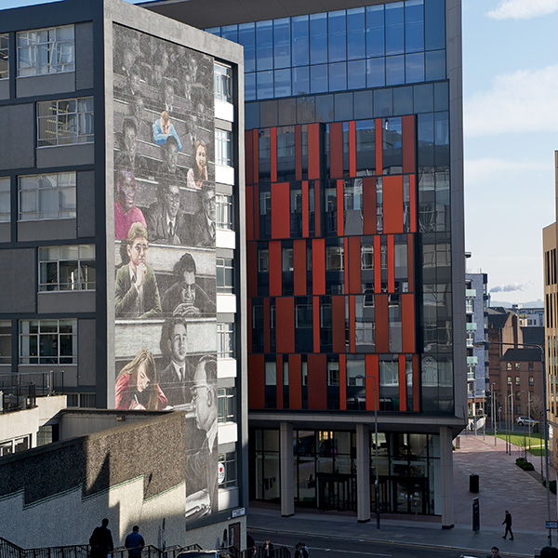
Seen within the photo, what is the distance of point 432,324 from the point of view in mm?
59094

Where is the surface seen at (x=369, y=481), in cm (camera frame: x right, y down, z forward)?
(646, 1442, 6184)

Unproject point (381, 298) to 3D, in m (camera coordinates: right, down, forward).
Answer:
(7.11, 1.38, 60.03)

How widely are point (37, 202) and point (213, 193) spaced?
10.2m

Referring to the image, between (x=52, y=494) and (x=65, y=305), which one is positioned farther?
(x=65, y=305)

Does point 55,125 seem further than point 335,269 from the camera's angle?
No

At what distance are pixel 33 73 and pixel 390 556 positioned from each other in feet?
107

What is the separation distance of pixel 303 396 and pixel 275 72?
77.4 ft

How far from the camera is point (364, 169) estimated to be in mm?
60844

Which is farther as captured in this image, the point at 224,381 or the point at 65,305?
the point at 224,381

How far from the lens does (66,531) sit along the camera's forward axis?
2362 centimetres

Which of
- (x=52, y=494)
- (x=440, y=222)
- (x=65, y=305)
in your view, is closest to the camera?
(x=52, y=494)

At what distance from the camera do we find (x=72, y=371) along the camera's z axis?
129ft

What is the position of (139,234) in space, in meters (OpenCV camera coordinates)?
(-6.66, -2.11, 41.53)

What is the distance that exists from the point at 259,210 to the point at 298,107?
7.97 metres

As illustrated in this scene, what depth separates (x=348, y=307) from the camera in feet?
200

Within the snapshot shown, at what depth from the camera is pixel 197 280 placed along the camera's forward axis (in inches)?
1793

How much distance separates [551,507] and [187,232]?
37924 mm

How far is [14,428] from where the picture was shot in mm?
31203

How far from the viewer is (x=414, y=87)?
59.7m

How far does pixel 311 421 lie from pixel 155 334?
72.5 ft

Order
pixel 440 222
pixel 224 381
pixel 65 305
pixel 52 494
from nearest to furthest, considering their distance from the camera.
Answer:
pixel 52 494, pixel 65 305, pixel 224 381, pixel 440 222

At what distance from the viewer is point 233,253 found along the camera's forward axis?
4900 cm
